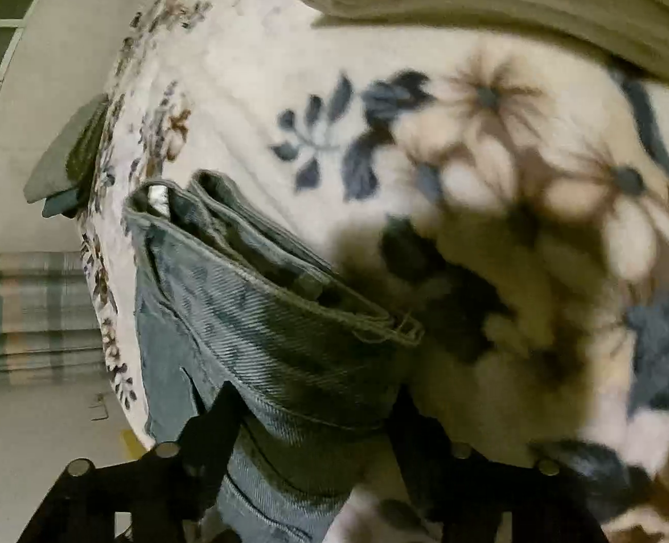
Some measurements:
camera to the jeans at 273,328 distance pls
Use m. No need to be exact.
Its depth is about 0.10 m.
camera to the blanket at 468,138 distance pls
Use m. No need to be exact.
Its depth is about 0.10 m.
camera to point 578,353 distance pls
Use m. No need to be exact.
Its depth is about 0.08 m.
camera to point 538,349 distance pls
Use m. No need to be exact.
Its depth is about 0.09 m.
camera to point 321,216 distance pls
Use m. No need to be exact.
Its depth is about 0.15 m.
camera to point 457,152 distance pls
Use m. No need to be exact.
Its depth is about 0.11 m.
